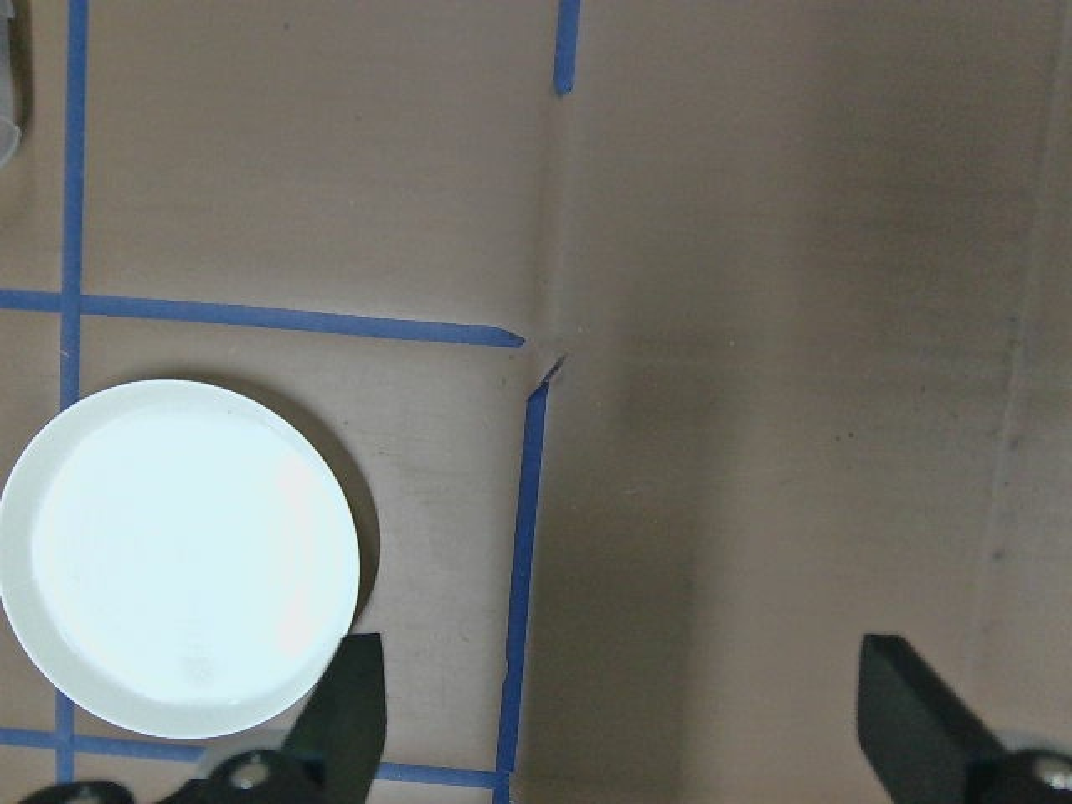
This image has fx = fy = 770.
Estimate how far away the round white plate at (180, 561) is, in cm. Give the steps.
Actual span ~ 18.4 cm
Edge pixels: (180, 381), (180, 737)
Apparent span = 737 - 381 = 356 px
Depth = focal length * actual span / apparent span = 770 * 18.4 / 356 = 39.8 cm
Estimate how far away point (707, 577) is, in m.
0.395
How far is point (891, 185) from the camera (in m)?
0.373
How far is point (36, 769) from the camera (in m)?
0.415
